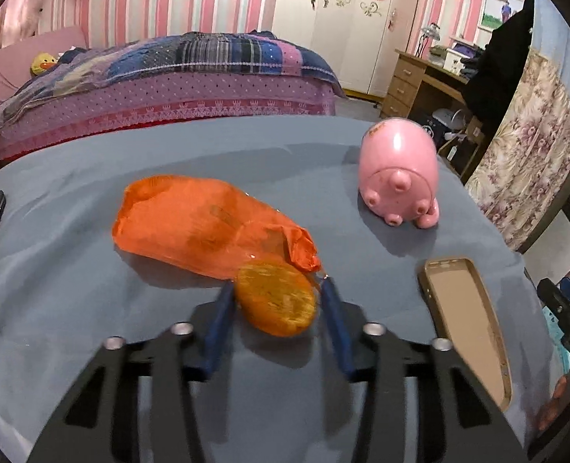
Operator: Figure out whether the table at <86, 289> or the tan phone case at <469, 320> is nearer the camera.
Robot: the table
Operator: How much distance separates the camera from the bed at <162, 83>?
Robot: roughly 71.7 centimetres
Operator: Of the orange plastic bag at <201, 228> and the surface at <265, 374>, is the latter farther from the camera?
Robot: no
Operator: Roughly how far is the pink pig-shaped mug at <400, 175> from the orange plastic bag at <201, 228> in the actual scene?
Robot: roughly 14.1 centimetres
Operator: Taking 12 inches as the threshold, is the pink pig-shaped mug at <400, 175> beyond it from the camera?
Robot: no
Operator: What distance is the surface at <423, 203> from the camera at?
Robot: roughly 16.1 centimetres
